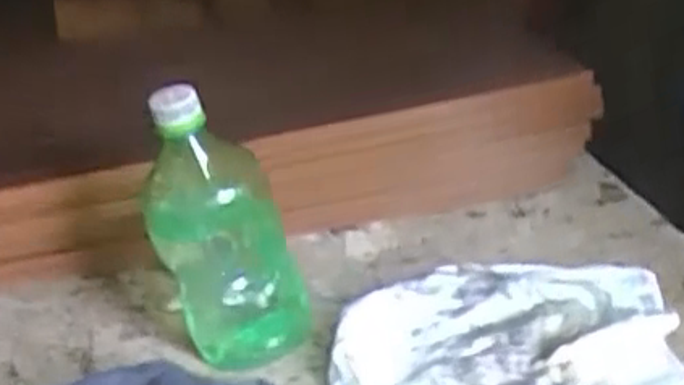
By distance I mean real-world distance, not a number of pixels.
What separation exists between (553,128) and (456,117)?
88 millimetres

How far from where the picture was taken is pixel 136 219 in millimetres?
765

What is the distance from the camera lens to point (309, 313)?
0.69m

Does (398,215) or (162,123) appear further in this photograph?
(398,215)

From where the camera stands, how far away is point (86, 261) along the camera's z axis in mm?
805

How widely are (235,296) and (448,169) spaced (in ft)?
0.88

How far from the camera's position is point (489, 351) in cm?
64.3

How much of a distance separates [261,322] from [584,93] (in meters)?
0.35

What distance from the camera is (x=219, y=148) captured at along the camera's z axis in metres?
0.66

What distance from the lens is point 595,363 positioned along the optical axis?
2.021ft

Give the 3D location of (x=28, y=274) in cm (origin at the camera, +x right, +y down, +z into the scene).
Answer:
(-26.4, 6.9, 80.6)

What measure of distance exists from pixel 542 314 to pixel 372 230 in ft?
0.72

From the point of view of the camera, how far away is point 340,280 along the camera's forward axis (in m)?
0.76

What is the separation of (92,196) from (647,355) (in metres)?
0.42

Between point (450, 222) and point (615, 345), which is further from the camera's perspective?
point (450, 222)

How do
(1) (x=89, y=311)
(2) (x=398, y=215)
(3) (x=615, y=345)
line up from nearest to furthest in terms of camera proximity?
(3) (x=615, y=345) → (1) (x=89, y=311) → (2) (x=398, y=215)

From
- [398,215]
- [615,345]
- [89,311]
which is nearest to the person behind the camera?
[615,345]

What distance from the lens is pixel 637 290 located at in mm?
684

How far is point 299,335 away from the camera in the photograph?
678 millimetres

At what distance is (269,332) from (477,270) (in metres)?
0.17

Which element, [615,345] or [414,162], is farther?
[414,162]

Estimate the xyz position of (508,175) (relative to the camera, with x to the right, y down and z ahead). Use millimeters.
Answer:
(147, -15, 843)

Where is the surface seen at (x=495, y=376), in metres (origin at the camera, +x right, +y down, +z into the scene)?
(0.100, 0.120, 0.618)
